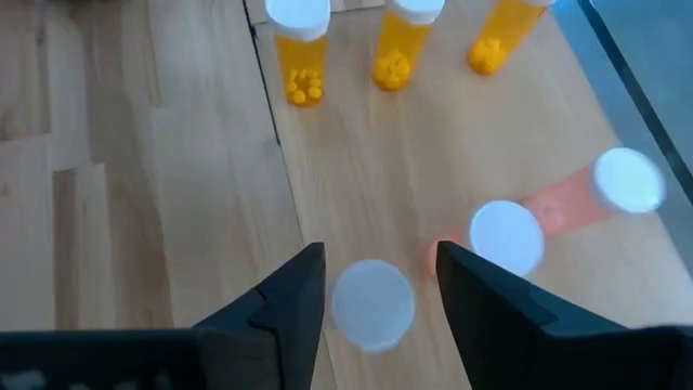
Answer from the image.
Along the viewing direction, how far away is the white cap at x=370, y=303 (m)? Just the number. 0.105
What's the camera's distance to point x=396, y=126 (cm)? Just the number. 19.5
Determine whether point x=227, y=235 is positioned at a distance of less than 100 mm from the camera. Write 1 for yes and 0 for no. 0
